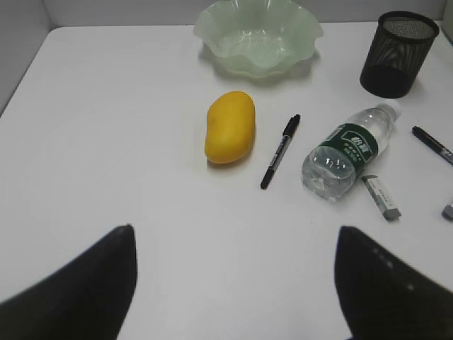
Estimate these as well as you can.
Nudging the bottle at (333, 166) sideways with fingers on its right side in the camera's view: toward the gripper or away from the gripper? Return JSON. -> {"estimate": "toward the gripper"}
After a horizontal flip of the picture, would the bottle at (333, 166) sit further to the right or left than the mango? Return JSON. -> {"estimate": "left"}
